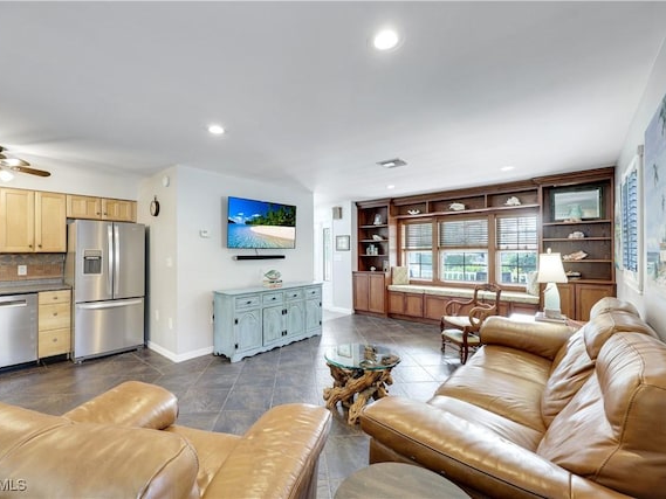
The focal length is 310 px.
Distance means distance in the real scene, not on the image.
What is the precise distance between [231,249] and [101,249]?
5.04 feet

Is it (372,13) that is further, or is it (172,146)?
(172,146)

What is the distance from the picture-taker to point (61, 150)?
307 cm

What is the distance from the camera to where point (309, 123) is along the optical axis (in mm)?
2528

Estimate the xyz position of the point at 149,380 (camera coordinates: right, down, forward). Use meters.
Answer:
(-1.89, 1.34, 3.07)

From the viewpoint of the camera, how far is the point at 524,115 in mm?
2475

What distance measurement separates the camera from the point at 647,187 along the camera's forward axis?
6.22ft

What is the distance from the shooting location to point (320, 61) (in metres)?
1.71

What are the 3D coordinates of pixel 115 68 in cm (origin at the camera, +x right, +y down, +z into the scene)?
(-127, -105, 173)

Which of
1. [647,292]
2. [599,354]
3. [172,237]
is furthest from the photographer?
[172,237]

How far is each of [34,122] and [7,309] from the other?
7.00 feet

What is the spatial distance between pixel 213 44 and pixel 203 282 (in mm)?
2955

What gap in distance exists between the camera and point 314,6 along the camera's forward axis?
1.33m

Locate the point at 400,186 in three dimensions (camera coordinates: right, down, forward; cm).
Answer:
(110, -104, 513)

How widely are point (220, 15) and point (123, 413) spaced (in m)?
1.78

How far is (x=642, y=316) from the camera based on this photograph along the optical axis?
2.31 meters

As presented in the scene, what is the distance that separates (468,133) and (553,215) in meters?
2.76

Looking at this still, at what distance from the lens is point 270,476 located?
2.85ft

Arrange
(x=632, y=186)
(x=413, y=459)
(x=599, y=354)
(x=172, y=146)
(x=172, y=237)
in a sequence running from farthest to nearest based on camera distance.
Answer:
(x=172, y=237) > (x=172, y=146) > (x=632, y=186) > (x=599, y=354) > (x=413, y=459)

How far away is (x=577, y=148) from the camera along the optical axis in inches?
132

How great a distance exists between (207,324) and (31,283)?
7.26 feet

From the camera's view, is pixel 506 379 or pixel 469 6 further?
pixel 506 379
